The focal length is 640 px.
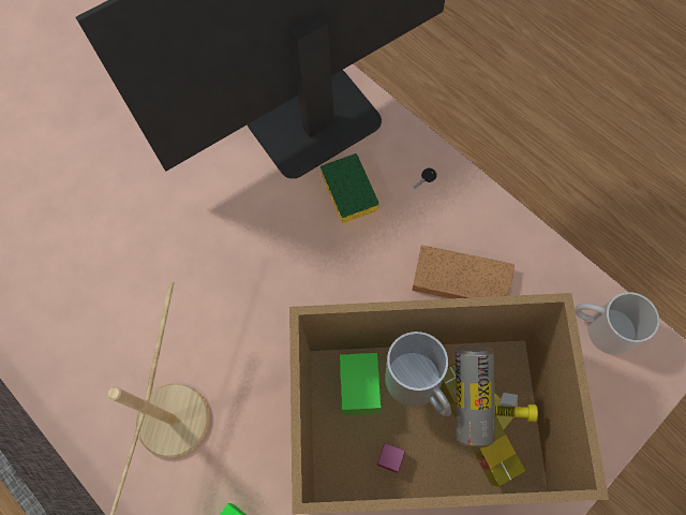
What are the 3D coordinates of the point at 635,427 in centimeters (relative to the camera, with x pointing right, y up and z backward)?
(45.9, -26.7, -101.0)

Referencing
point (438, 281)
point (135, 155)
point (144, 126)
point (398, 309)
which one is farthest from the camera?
point (135, 155)

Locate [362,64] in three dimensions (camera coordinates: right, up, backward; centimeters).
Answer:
(6.2, 60.1, -200.7)

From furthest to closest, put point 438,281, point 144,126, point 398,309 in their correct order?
point 438,281 → point 144,126 → point 398,309

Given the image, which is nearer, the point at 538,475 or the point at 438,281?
the point at 538,475

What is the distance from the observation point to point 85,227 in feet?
3.80

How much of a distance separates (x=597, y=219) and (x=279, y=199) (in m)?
1.04

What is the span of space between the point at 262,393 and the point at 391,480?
246 mm

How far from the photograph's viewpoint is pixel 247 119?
1.08m

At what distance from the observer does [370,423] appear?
3.345 ft

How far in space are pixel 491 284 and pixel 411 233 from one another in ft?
0.55

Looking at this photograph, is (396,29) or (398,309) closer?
(398,309)

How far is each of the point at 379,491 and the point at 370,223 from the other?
17.71 inches

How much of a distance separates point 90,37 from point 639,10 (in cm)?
187.4

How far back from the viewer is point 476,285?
1.07 meters

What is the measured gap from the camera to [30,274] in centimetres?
112.9

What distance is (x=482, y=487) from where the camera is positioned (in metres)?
0.98

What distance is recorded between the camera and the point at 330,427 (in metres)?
1.02

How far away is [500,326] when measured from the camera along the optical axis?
3.175 ft

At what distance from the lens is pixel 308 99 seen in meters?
1.09

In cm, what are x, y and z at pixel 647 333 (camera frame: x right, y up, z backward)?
(47.6, -11.8, -100.3)

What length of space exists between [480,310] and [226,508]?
46.9 centimetres
